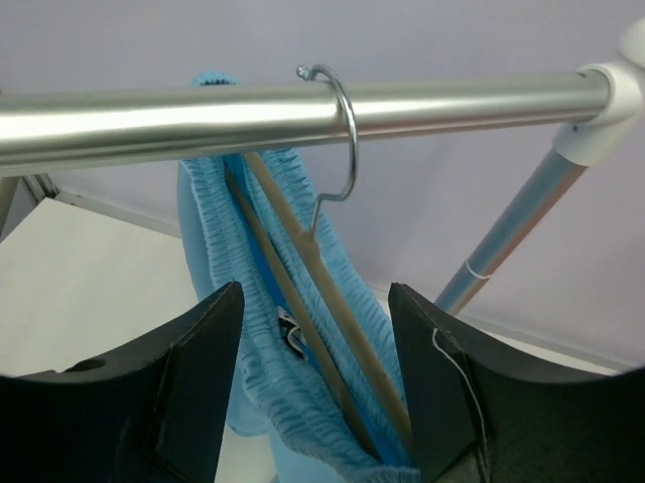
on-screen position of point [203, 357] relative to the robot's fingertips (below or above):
below
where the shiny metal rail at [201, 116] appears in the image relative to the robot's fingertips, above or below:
above
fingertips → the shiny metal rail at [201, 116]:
8 cm
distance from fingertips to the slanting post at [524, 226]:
15 cm
